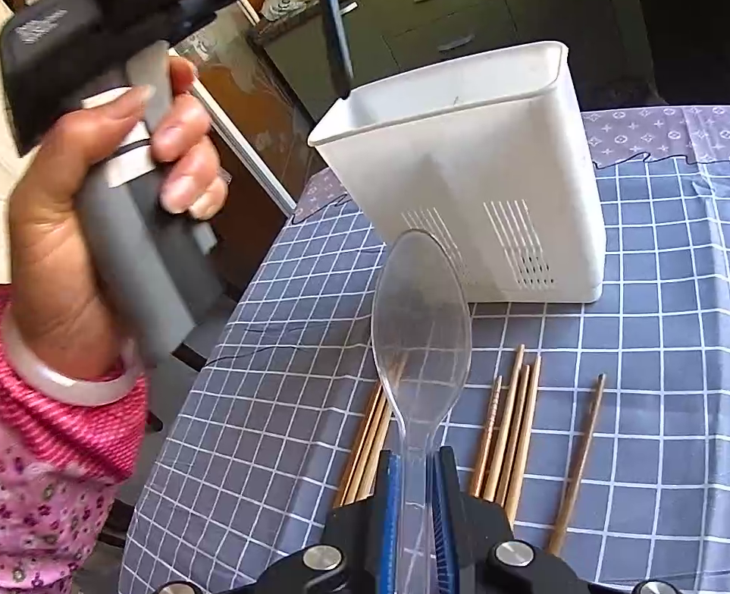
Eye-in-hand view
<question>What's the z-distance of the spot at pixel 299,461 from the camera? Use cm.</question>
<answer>32.2 cm</answer>
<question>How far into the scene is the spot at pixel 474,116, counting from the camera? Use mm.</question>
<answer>199 mm</answer>
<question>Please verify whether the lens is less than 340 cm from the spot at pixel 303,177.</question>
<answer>yep</answer>
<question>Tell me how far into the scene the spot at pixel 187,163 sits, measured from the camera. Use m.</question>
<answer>0.155 m</answer>
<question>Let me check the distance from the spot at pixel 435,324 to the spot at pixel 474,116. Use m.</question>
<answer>0.116 m</answer>
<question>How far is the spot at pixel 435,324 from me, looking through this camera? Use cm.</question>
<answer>13.3 cm</answer>
